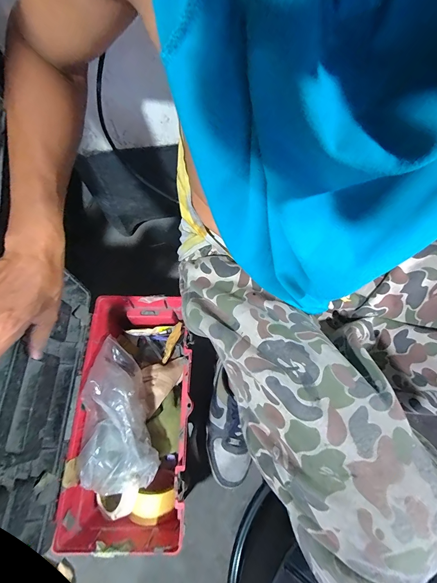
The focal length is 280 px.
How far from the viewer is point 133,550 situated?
1.395 feet

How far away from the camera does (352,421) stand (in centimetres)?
22.6

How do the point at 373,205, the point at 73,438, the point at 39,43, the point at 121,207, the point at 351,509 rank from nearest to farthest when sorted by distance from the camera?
the point at 373,205, the point at 351,509, the point at 39,43, the point at 73,438, the point at 121,207

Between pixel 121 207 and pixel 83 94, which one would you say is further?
pixel 121 207

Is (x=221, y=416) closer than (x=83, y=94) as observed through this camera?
No

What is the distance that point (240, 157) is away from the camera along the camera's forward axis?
0.586 feet

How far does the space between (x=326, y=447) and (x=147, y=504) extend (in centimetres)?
42.6

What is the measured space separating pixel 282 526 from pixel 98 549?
0.33m

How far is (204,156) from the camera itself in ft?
0.60

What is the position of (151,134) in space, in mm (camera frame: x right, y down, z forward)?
(-122, -286, 505)

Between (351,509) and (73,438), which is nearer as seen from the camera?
(351,509)

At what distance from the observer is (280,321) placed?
0.990 feet

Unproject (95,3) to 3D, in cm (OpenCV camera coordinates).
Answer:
(-8.2, -19.1, 18.5)

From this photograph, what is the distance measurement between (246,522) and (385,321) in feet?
1.64

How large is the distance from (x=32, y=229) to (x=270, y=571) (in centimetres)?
67.8

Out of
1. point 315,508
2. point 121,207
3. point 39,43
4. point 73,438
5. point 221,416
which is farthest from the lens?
point 121,207

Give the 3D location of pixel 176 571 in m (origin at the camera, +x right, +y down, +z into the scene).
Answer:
(-0.085, 0.563, 0.555)

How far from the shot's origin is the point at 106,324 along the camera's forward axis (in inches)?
23.61

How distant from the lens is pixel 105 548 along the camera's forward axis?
0.43 metres

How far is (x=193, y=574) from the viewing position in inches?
21.75

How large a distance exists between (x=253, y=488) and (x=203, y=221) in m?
0.58

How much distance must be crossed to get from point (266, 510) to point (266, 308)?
49.3cm

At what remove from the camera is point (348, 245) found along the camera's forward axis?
0.639ft
